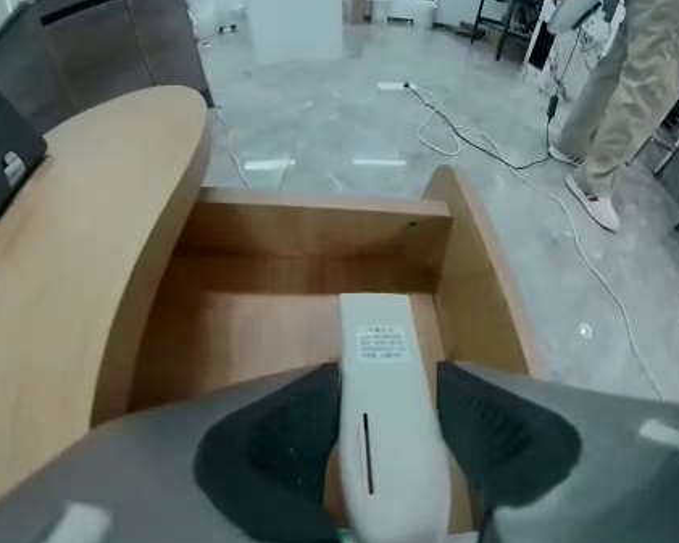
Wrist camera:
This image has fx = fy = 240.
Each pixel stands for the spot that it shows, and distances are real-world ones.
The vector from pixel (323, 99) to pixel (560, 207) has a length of one hundred twenty centimetres.
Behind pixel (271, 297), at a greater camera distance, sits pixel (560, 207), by forty-six centimetres.
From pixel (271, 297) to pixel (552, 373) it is sixty-two centimetres.
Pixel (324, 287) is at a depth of nineteen centimetres.
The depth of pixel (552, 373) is forty-one centimetres.
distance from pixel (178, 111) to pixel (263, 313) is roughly sixteen centimetres
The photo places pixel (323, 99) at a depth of one hundred seven centimetres.
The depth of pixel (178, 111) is fourteen centimetres.
